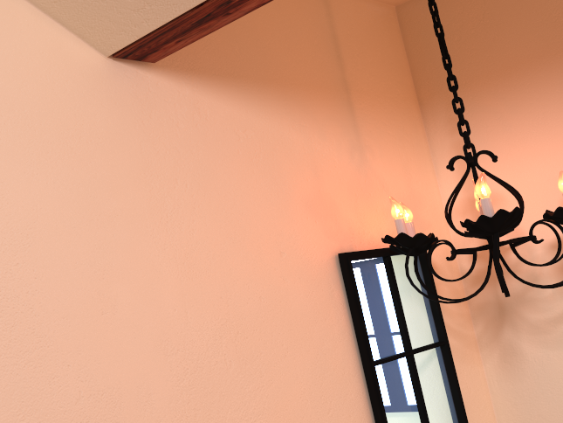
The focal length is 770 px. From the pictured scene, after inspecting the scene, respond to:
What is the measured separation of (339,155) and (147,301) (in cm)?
89

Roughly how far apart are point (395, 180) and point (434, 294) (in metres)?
0.44

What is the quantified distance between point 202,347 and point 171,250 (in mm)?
232

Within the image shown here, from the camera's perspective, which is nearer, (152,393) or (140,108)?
(152,393)

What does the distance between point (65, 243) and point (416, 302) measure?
4.12 feet

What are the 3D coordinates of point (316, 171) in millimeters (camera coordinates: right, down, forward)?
(99, -114, 2227)

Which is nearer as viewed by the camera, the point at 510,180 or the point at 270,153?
the point at 270,153

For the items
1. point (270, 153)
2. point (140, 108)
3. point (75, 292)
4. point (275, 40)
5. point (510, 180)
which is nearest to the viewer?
point (75, 292)

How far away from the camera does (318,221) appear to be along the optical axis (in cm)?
218

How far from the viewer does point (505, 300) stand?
8.48ft

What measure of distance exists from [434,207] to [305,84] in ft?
2.25

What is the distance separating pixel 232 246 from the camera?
1.90m

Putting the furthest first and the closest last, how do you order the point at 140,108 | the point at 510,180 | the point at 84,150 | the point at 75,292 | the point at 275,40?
the point at 510,180 > the point at 275,40 > the point at 140,108 > the point at 84,150 > the point at 75,292

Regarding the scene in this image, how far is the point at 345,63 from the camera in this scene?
98.0 inches

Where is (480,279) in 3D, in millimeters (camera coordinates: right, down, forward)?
(665, 227, 2638)

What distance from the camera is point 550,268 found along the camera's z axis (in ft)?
8.15

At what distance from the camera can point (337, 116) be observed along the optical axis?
2378 mm

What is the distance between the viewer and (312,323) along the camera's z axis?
2.05 metres

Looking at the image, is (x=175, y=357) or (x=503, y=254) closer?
(x=175, y=357)

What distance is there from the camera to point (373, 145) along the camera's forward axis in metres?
2.48

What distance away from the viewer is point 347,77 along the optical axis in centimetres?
248

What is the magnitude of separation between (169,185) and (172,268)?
197mm

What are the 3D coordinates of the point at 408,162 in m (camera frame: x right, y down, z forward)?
(0.42, -0.16, 2.62)
